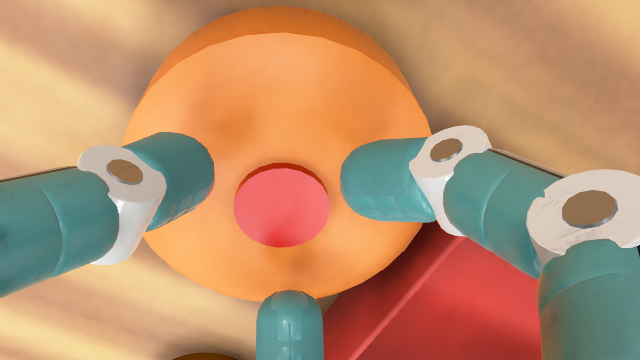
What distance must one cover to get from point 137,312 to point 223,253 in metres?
0.077

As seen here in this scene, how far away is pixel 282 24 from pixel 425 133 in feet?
0.157

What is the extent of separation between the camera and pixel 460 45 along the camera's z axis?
0.165 m

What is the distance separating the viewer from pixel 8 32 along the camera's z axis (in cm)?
15.4

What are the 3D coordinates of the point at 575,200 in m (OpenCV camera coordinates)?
(0.037, 0.003, 0.079)

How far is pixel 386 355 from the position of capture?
231mm

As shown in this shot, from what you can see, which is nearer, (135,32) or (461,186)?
(461,186)

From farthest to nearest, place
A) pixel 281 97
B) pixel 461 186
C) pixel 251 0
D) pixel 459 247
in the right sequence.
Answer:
pixel 459 247, pixel 251 0, pixel 281 97, pixel 461 186

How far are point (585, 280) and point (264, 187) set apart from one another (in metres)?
0.089

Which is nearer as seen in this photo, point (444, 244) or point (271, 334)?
point (271, 334)

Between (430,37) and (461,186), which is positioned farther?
(430,37)

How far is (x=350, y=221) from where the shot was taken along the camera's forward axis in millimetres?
154

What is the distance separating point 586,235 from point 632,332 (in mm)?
16

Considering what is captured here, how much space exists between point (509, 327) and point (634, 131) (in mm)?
93

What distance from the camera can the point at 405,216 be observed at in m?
0.116

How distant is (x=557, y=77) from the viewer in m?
0.172

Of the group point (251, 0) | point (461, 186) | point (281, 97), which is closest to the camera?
point (461, 186)

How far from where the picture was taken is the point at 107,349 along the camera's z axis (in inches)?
8.77

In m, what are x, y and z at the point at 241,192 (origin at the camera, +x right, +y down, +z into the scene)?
(-0.021, 0.003, 0.143)

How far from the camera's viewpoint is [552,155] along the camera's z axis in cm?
18.7

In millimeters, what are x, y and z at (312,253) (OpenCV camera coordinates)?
(-2, 22, 160)

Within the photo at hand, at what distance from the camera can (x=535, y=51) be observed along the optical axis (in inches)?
6.57

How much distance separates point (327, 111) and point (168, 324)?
0.127 metres
